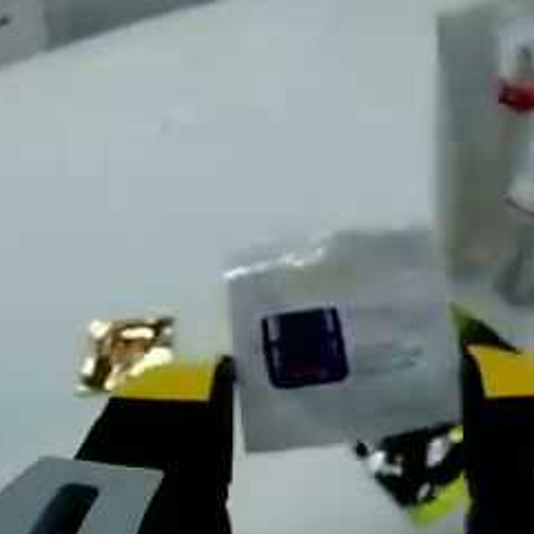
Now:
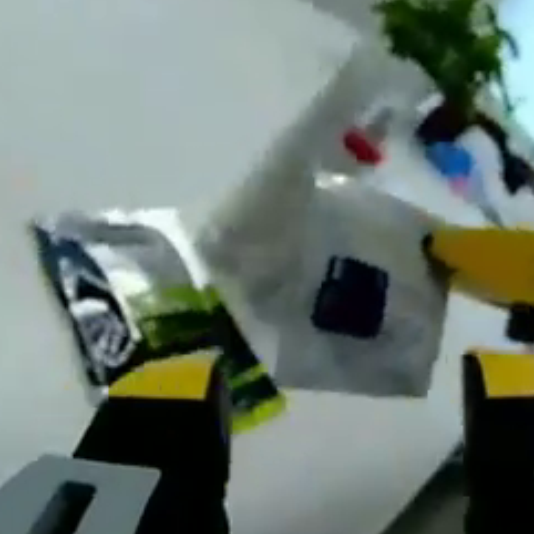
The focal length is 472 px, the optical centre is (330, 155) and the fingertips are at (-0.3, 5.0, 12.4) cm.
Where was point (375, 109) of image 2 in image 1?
[509, 50]
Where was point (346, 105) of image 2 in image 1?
[480, 65]
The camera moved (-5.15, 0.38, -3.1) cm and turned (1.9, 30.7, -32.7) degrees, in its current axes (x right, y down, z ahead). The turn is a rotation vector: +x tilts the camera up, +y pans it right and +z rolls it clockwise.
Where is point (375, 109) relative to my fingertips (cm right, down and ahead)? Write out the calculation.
Match in image 1: (509, 50)
Lens distortion: too large to triangulate
Depth by eye: about 31.7 cm
Right of the camera = (x - centre x) * depth / focal length = (375 - 330) * 31.7 / 472 = 3.0 cm
Down from the camera = (y - centre y) * depth / focal length = (109 - 155) * 31.7 / 472 = -3.1 cm
Offset = (right, down, depth) - fingertips = (3.0, -3.1, 31.7) - (-0.3, 5.0, 12.4) = (3.3, -8.1, 19.3) cm
Between the fingers? no
